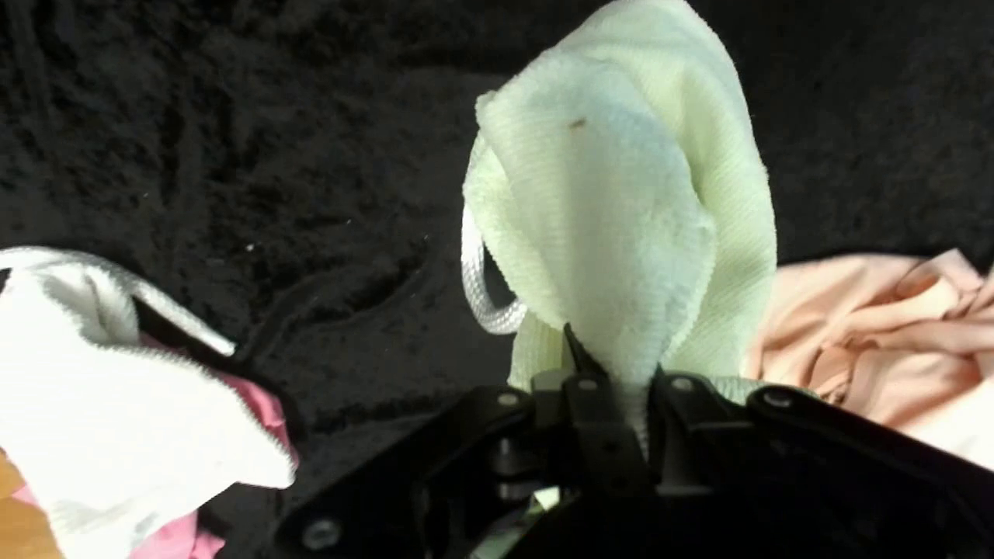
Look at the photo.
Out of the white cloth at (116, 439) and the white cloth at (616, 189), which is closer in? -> The white cloth at (616, 189).
